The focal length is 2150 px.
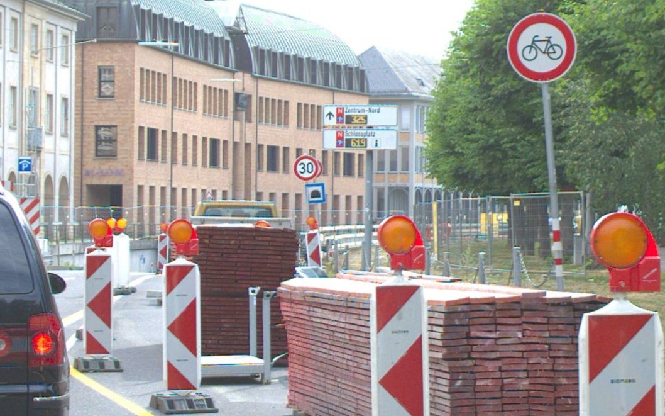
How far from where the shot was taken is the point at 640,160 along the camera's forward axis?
4946 cm

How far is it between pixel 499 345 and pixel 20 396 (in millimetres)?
3110

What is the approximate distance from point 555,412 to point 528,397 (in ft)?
0.60

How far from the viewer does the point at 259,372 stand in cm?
1988

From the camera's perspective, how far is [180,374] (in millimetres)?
17276

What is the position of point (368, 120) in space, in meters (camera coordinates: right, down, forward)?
(0.86, -2.09, 51.81)

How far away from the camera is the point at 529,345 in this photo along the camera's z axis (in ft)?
39.2

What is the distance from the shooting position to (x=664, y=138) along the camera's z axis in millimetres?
47922

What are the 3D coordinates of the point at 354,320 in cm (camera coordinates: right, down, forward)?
(15, 77, 1490)

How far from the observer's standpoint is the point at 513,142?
69915mm

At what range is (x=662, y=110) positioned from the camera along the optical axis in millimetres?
43884

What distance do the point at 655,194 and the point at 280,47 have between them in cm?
3278

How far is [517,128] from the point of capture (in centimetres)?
7112

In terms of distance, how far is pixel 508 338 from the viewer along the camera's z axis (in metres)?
11.9

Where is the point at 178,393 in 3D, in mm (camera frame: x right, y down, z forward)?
(-1244, 1491, 17378)
